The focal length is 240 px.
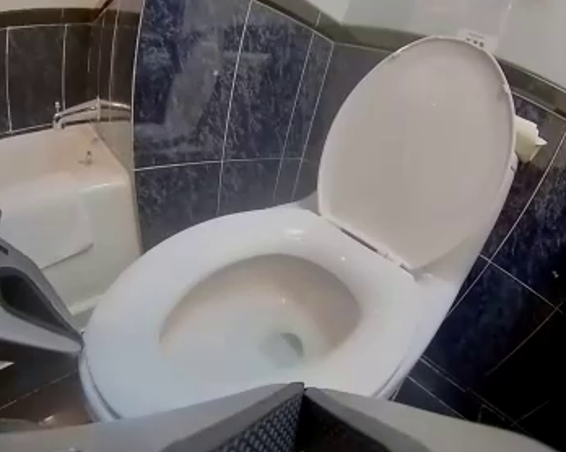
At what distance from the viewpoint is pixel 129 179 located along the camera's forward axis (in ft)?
1.763

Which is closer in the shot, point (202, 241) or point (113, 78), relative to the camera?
point (202, 241)

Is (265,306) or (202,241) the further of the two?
(265,306)

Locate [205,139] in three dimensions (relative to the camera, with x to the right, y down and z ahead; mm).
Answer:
(-192, -218, 600)

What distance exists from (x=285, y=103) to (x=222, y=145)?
0.237m

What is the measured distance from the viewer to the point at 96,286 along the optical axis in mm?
583

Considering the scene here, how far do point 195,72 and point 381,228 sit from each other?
1.680ft

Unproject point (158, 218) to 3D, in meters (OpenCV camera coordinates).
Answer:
(-0.320, -0.025, 0.608)

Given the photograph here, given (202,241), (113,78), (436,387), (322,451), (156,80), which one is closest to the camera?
(322,451)

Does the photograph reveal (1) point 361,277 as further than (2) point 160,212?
No

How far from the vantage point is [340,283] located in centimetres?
41.2

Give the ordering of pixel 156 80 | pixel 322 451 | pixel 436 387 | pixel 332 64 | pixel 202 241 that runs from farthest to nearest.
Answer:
pixel 332 64 → pixel 436 387 → pixel 156 80 → pixel 202 241 → pixel 322 451

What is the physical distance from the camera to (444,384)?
1.948 feet

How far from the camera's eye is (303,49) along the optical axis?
0.648 metres

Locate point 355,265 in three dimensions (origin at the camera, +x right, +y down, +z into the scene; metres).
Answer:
(0.123, 0.067, 0.402)

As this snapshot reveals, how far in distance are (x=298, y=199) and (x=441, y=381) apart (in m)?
0.838

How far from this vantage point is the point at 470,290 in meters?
0.559

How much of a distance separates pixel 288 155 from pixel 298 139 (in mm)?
65

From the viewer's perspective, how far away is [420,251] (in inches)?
15.87

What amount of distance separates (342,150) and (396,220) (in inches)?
7.39

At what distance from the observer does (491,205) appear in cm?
32.9

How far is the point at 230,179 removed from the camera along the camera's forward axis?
718 mm

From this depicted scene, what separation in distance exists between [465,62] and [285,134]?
0.535 meters
